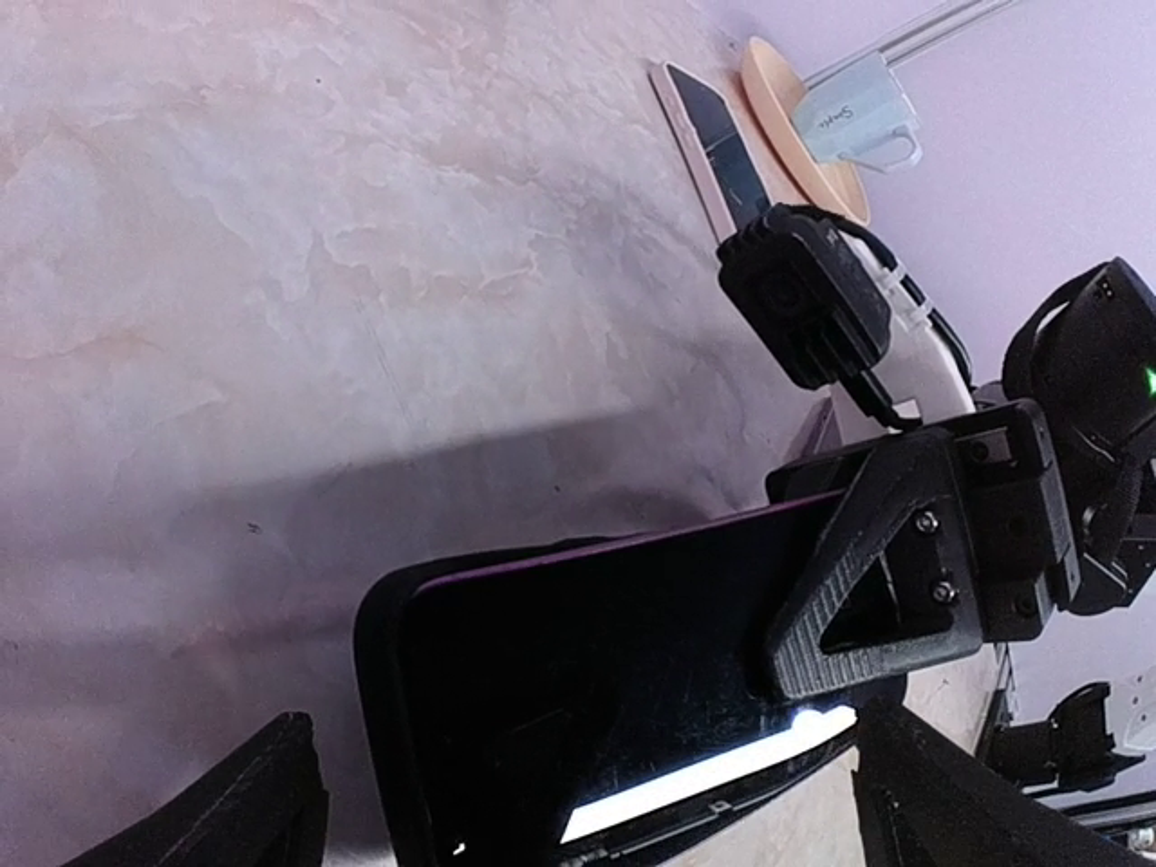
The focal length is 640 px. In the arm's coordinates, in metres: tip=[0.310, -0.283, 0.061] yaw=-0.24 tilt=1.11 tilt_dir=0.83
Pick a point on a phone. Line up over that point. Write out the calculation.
Phone: at (732, 190)
Where the gripper would land: (537, 747)
Error right in the picture ≈ 0.156 m
Error up in the picture ≈ 0.269 m
Picture right, in the arm's axes = (cos(yaw), sin(yaw)) = (cos(-0.24), sin(-0.24)) = (0.971, -0.238)
Picture up, in the arm's axes = (-sin(yaw), cos(yaw)) = (0.238, 0.971)
Move = error right × picture right + error up × picture up = 0.156 × (0.971, -0.238) + 0.269 × (0.238, 0.971) = (0.215, 0.224) m
Target = tip + move = (0.310, -0.283) + (0.215, 0.224) = (0.525, -0.059) m
Distance to move = √(0.215² + 0.224²) = 0.310 m
Lined up before the move (within 0.02 m)? 0.310 ≥ 0.02, so no
